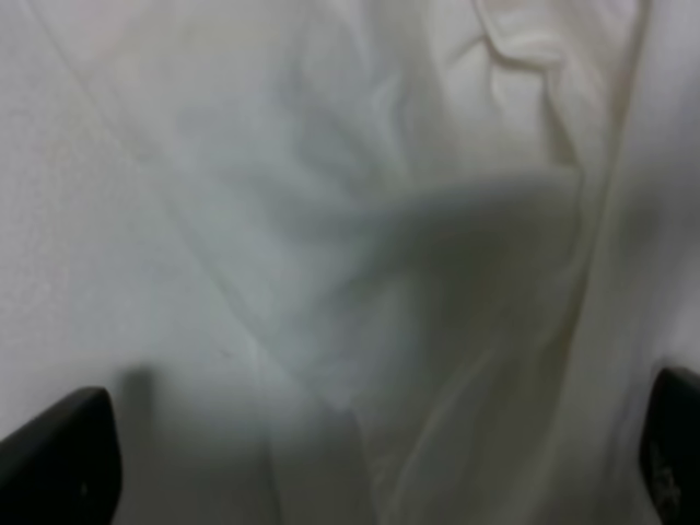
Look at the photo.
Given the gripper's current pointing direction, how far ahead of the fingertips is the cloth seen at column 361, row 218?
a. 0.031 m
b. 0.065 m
a. 0.031 m

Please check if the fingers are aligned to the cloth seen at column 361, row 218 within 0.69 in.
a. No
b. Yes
a. No

